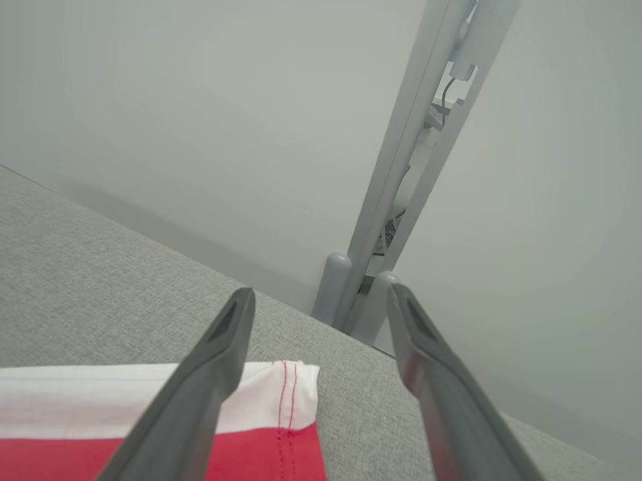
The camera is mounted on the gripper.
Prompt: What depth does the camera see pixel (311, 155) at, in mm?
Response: about 432 millimeters

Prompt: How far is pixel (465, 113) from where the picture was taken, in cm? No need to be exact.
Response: about 34 centimeters

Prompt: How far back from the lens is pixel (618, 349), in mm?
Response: about 359 millimeters

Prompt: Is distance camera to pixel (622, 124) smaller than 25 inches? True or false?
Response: true

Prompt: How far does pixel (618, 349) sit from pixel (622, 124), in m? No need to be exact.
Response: about 0.25 meters

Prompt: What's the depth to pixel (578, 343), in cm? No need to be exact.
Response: about 38 centimeters

